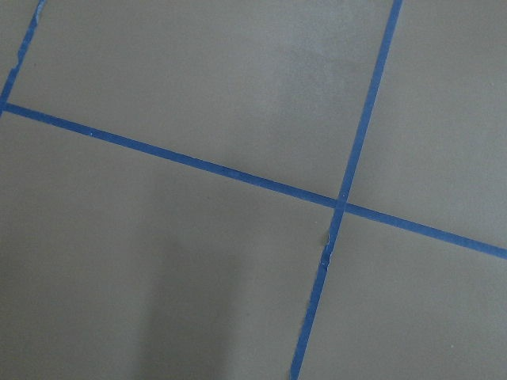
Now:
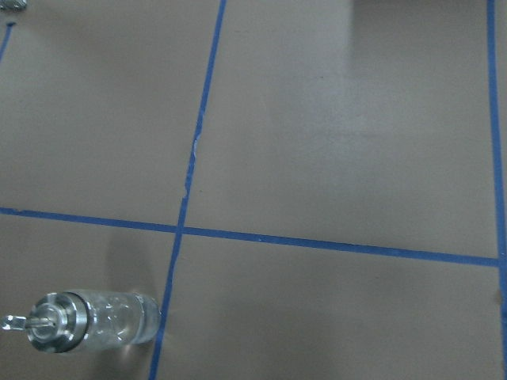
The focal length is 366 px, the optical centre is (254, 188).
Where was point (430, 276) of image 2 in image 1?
[263, 205]
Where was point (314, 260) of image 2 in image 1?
[146, 167]
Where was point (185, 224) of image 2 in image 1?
[9, 100]
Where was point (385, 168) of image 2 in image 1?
[250, 80]
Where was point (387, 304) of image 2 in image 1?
[211, 226]
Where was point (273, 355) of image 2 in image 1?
[77, 260]
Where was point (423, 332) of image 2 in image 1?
[239, 261]
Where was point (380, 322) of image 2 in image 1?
[198, 243]
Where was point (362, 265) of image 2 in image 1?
[196, 182]
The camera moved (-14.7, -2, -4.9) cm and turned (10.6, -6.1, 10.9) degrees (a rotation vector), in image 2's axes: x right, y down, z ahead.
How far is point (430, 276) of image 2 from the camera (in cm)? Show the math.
In image 1: (263, 205)
Lens distortion: small
Corrected for the turn = (263, 205) rotated by (-10.6, 6.1, -10.9) degrees = (313, 268)
Shift in x = 313 - 430 = -117 px
Pixels from centre = 313 - 254 = 59 px
Depth = (focal length * move right - pixels from centre * move ahead) / shift = (366 * (-14.7) - 59 * (-4.9)) / (-117) = (-5380.2 - (-289.1)) / (-117) = -5091.1 / (-117) = 43.5 cm
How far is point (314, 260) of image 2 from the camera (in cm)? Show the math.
In image 1: (146, 167)
Lens distortion: small
Corrected for the turn = (146, 167) rotated by (-10.6, 6.1, -10.9) degrees = (191, 251)
Shift in x = 191 - 314 = -123 px
Pixels from centre = 191 - 254 = -63 px
Depth = (focal length * move right - pixels from centre * move ahead) / shift = (366 * (-14.7) - (-63) * (-4.9)) / (-123) = (-5380.2 - 308.7) / (-123) = -5688.9 / (-123) = 46.3 cm
